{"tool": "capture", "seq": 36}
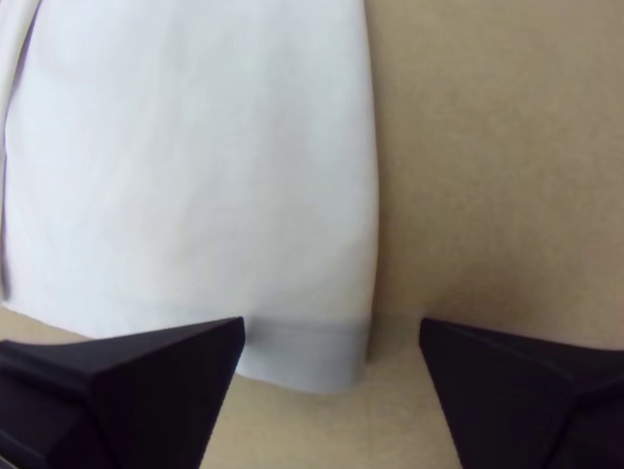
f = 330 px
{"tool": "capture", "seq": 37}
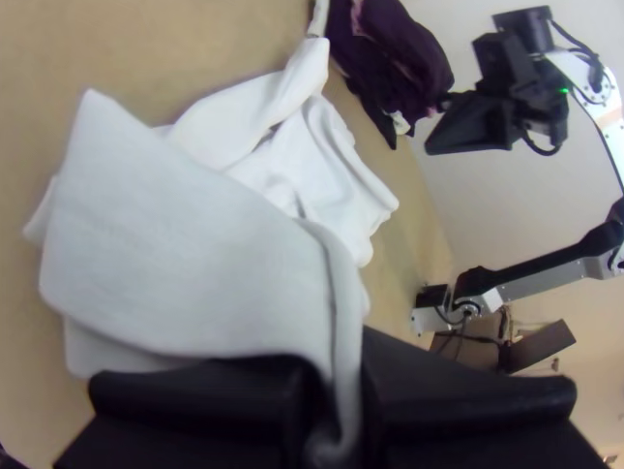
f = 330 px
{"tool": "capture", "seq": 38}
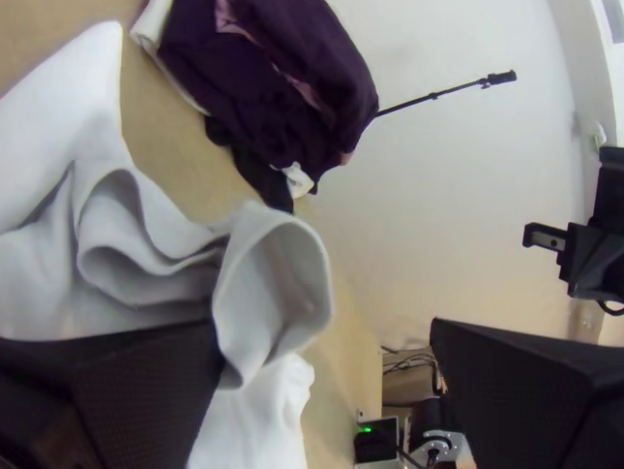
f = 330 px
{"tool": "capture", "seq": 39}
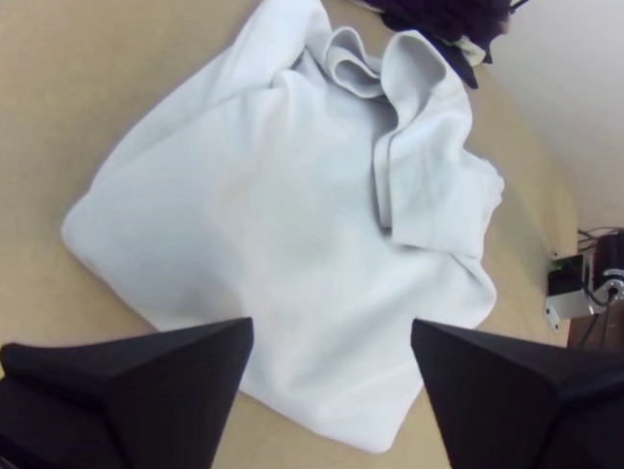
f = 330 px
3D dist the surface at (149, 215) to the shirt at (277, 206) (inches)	3
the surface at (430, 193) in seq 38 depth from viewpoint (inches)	65
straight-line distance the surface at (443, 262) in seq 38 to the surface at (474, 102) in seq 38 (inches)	36
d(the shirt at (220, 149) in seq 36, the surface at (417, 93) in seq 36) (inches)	3
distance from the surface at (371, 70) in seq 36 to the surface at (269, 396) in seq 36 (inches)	5
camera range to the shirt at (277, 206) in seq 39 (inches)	7
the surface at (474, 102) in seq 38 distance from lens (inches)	55
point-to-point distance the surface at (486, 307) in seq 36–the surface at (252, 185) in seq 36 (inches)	4
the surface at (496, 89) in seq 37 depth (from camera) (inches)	10
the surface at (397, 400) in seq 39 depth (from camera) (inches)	7
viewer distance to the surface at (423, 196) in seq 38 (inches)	65
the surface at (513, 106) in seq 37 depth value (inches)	10
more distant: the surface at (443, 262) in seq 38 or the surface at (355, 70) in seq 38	surface at (443, 262) in seq 38
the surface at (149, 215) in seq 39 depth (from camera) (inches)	5
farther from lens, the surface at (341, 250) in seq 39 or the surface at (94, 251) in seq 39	surface at (341, 250) in seq 39
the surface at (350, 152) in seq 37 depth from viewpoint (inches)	16
